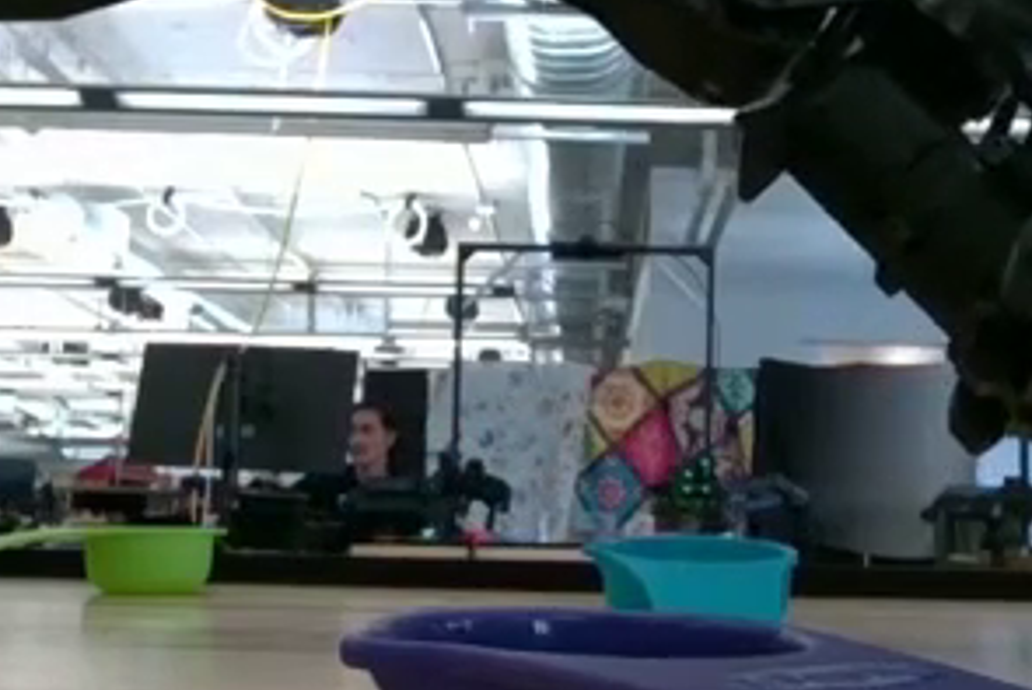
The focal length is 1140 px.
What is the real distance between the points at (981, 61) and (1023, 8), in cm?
2.7
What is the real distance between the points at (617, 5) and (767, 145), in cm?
8.0
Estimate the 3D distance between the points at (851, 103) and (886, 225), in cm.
5.0
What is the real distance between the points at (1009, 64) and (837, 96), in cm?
6.8
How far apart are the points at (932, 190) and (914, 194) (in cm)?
0.6
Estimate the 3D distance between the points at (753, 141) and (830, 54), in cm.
7.4
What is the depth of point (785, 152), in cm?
44.3
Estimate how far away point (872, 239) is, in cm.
42.8
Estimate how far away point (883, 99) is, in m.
0.42
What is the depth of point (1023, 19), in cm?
43.1
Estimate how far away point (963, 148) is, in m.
0.41
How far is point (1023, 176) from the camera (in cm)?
41.2
